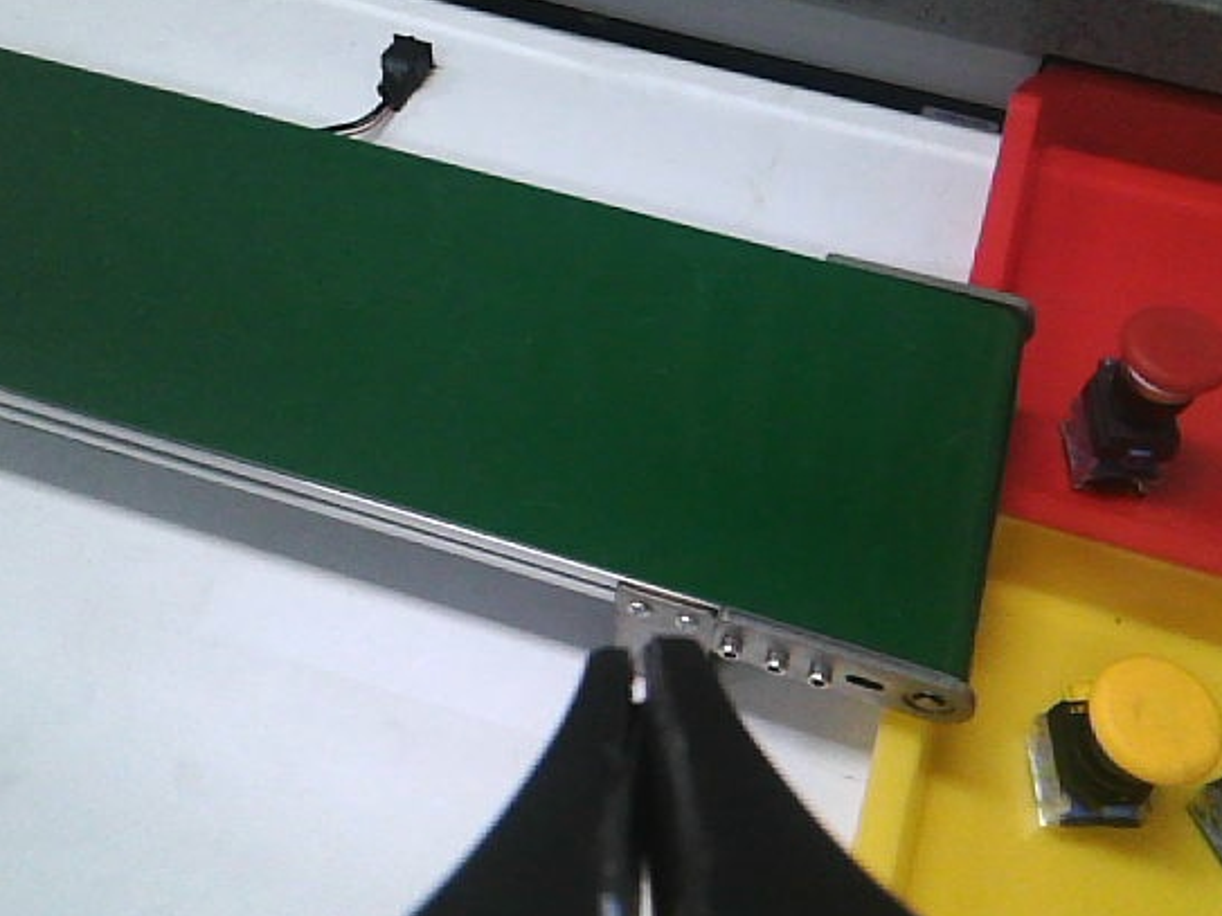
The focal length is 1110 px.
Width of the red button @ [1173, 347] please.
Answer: around 3.4 cm
